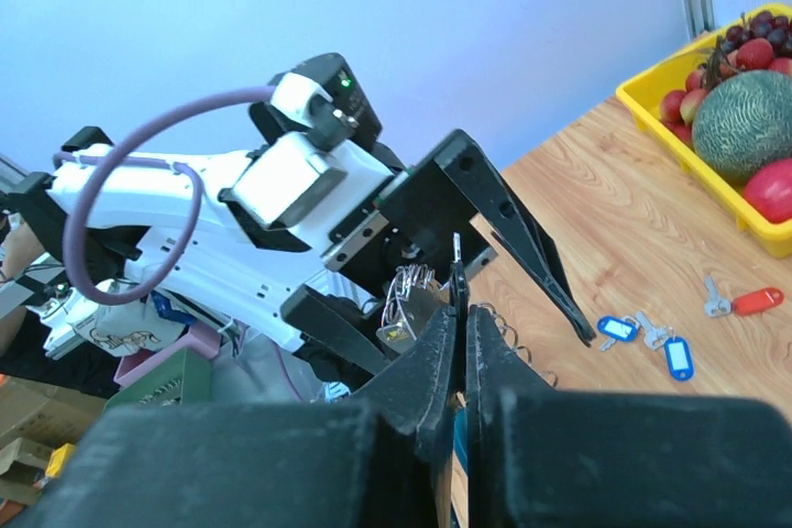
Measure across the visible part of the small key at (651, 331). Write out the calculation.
True span ≈ 3.7 cm
Edge pixels: (637, 320), (664, 342)
Apparent span = √((664 - 637)² + (342 - 320)²) = 35 px
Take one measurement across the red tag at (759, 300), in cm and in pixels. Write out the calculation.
True span ≈ 4.9 cm
Edge pixels: (733, 309), (782, 294)
Apparent span = √((782 - 733)² + (309 - 294)²) = 51 px
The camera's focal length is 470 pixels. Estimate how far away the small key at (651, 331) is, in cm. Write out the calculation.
Distance = focal length · true span / apparent span = 470 · 3.7 / 35 = 49.7 cm
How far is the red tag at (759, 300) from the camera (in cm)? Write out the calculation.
Distance = focal length · true span / apparent span = 470 · 4.9 / 51 = 45.2 cm
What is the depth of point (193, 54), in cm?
63.5
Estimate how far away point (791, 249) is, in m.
0.482
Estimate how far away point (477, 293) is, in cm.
67.4
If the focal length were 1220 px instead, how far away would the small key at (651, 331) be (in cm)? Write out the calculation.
Distance = focal length · true span / apparent span = 1220 · 3.7 / 35 = 129.0 cm
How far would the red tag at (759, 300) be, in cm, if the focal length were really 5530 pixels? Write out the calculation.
Distance = focal length · true span / apparent span = 5530 · 4.9 / 51 = 531.3 cm
